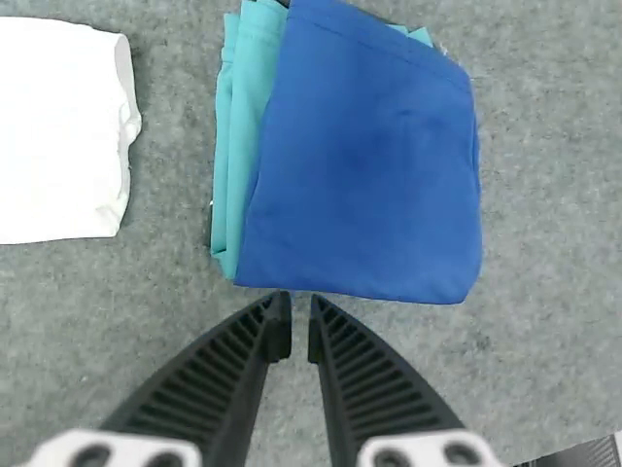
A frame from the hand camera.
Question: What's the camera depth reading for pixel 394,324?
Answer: 12.8 in

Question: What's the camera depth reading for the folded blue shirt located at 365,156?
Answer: 10.5 in

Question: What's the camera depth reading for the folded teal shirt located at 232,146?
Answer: 10.2 in

